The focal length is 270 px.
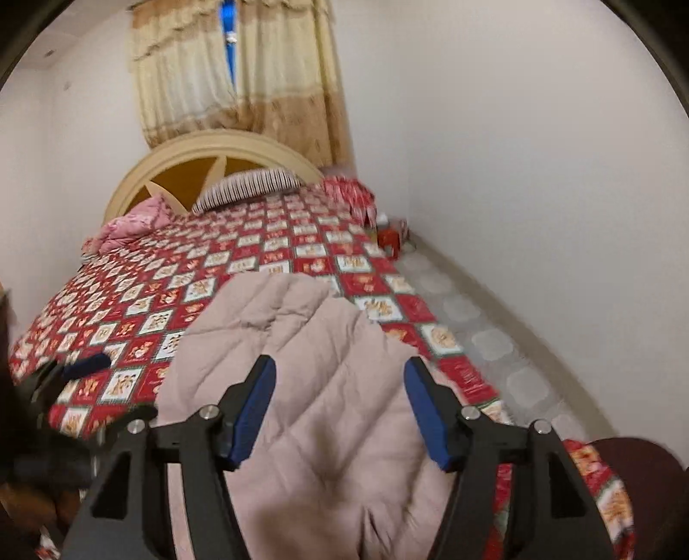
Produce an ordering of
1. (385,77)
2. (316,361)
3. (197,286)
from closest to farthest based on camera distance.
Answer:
(316,361) → (197,286) → (385,77)

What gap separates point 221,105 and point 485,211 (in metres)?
1.754

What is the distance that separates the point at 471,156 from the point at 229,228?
4.025 ft

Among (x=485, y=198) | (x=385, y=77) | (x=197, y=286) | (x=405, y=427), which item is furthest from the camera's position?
(x=385, y=77)

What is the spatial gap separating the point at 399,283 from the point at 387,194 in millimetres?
1558

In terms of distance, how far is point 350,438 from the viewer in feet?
0.434

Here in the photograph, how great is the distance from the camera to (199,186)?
1.542 meters

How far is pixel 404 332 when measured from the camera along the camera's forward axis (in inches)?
16.32

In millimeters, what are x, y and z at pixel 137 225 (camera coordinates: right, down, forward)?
(-1163, -400, 1189)

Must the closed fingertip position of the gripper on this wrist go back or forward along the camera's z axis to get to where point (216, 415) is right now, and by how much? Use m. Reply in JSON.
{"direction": "back", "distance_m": 0.059}

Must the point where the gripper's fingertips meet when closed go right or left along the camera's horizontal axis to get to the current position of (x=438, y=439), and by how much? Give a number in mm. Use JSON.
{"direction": "right", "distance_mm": 30}

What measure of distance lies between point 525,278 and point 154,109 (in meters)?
2.491

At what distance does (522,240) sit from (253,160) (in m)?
1.637

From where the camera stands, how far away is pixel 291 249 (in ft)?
2.299

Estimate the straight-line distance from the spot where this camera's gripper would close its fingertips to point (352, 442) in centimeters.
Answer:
4.6

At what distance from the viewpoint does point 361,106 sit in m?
1.527

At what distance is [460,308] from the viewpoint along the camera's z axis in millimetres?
1356

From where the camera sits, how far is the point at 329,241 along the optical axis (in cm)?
74.0

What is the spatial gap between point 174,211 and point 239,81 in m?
1.015

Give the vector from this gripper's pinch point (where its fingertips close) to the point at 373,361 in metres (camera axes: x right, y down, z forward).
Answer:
(0.024, 0.009, 0.043)

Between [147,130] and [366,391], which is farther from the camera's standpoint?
[147,130]

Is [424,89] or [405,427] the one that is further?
[424,89]

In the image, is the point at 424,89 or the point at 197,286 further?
the point at 424,89

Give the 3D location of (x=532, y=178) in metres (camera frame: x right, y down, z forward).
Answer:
(0.802, -0.469, 0.788)

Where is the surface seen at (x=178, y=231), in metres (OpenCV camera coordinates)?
(-0.801, -0.317, 1.146)

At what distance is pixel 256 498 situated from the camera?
10.8cm

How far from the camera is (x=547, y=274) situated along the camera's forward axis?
33.71 inches
